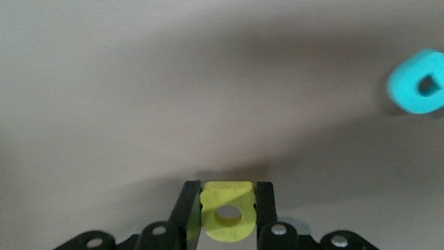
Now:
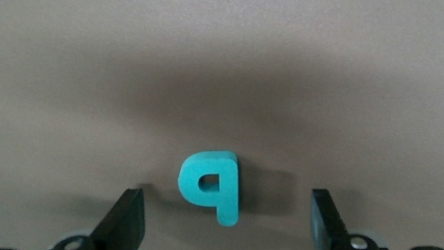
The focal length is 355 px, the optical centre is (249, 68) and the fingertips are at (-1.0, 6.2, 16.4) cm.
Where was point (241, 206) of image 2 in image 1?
out of view
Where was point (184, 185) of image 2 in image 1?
[405, 101]
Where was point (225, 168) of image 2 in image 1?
[434, 64]
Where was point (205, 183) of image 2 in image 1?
[423, 88]
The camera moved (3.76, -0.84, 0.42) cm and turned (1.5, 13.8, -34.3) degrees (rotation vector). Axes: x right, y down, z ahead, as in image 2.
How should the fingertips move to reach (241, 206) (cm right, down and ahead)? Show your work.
In image 1: out of view, so can't triangulate
Depth ≈ 16.0 cm
Right of the camera = (x − centre x) × depth / focal length = (241 − 249) × 16.0 / 355 = -0.4 cm
Down from the camera = (y − centre y) × depth / focal length = (206 − 68) × 16.0 / 355 = 6.2 cm
Offset = (right, down, depth) − fingertips = (-0.4, 6.2, 16.0) − (-1.0, 6.2, 16.4) = (0.6, 0.0, -0.4) cm
Between the fingers? yes
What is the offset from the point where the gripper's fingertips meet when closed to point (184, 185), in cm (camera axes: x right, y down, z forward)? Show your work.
In image 1: (405, 101)
Lens distortion: small
Corrected for the turn = (405, 101) rotated by (-1.5, -13.8, 34.3) degrees = (272, 161)
Parallax in x = 272 − 184 = 88 px
Pixels from centre = 272 − 249 = 23 px
Depth = (focal length × move right − pixels from centre × move ahead) / parallax = (355 × 3.76 − 23 × 0.42) / 88 = (1334.8 − 9.66) / 88 = 1325.14 / 88 = 15.1 cm
Right of the camera = (x − centre x) × depth / focal length = (184 − 249) × 15.1 / 355 = -2.8 cm
Down from the camera = (y − centre y) × depth / focal length = (185 − 68) × 15.1 / 355 = 5.0 cm
Offset = (right, down, depth) − fingertips = (-2.8, 5.0, 15.1) − (-1.0, 6.2, 16.4) = (-1.8, -1.2, -1.3) cm
Between the fingers? maybe
